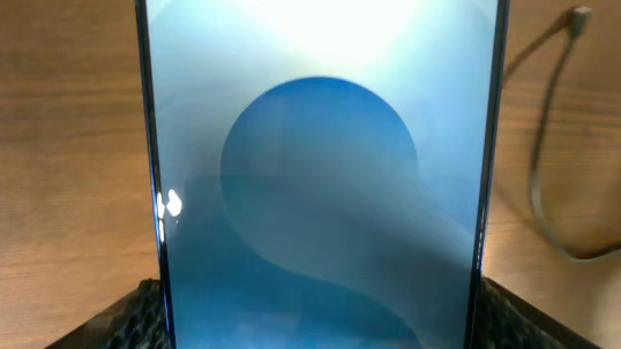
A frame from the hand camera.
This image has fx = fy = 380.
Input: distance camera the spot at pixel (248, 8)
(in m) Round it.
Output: About 0.08 m
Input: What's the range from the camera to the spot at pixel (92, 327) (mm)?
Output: About 69 mm
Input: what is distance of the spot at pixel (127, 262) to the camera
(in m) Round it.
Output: About 0.21 m
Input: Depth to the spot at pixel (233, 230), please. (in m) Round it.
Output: About 0.08 m
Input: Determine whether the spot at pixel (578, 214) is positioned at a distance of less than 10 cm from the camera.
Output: Nope
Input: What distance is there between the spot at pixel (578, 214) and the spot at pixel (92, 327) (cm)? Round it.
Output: About 35 cm
